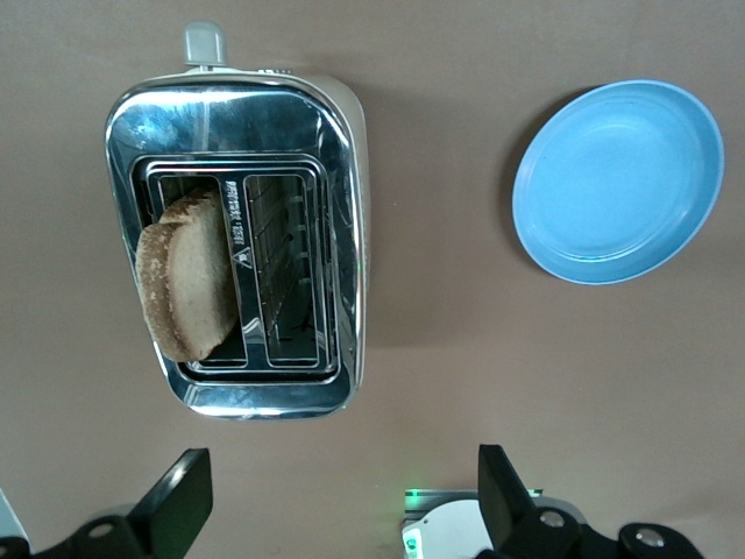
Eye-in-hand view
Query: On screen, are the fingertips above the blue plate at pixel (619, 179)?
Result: No
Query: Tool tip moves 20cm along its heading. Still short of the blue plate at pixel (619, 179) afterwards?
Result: Yes
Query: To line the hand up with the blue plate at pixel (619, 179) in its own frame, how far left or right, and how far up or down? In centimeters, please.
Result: 25.2cm to the right, 14.1cm up
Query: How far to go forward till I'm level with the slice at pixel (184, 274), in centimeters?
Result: 10.8cm
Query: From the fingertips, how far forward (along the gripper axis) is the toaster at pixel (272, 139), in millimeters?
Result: 106mm
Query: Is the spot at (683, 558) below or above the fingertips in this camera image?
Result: Below
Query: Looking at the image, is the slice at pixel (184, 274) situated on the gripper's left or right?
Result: Left
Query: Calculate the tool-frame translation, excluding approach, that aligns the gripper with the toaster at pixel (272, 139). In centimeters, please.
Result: 4.9cm to the left, 13.7cm up
